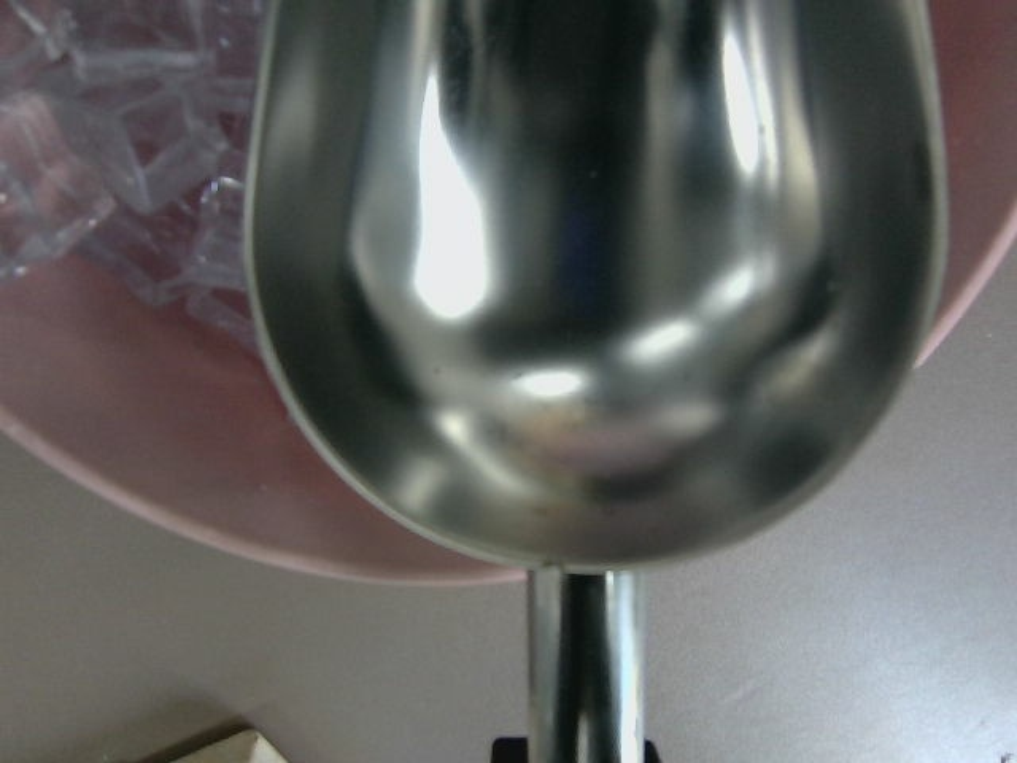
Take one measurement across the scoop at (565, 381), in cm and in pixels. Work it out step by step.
True span ≈ 9.4 cm
Opposite edges: (275, 381), (900, 381)
Span in pixels = 900 − 275 = 625 px
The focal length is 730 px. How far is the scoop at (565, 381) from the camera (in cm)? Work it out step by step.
Depth = focal length × true span ÷ span in pixels = 730 × 9.4 ÷ 625 = 11.0 cm
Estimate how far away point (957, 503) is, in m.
0.276
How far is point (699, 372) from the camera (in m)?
0.115
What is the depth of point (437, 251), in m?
0.115
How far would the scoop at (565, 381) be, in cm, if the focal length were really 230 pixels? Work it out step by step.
Depth = focal length × true span ÷ span in pixels = 230 × 9.4 ÷ 625 = 3.5 cm
